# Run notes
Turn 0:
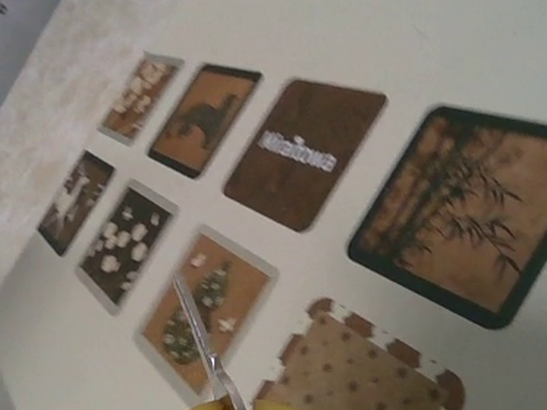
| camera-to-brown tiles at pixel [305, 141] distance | 6 inches |
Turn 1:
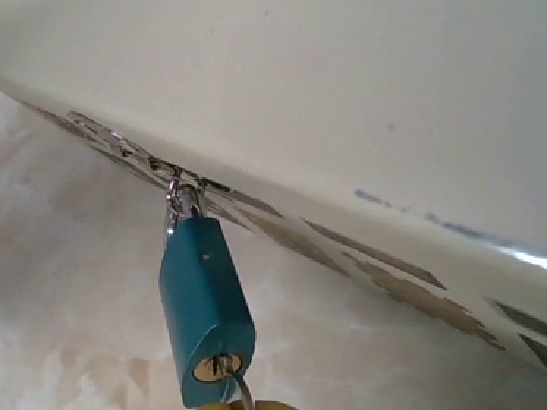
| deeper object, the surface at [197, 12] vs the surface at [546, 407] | The surface at [546, 407] |
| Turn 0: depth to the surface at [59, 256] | 8 inches |
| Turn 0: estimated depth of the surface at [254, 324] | 5 inches |
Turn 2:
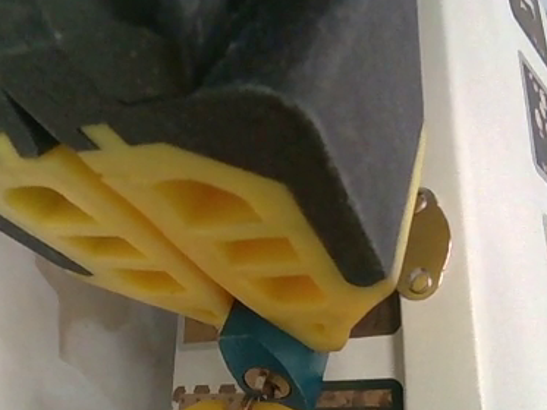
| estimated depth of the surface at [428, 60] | 5 inches |
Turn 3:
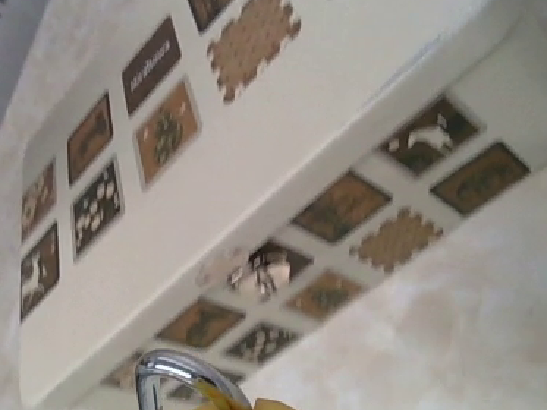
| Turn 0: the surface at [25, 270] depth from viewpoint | 9 inches |
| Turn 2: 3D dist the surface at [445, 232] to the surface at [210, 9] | 3 inches |
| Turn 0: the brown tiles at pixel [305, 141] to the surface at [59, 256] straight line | 4 inches |
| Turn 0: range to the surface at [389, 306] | 4 inches |
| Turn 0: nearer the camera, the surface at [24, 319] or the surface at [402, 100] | The surface at [402, 100] |
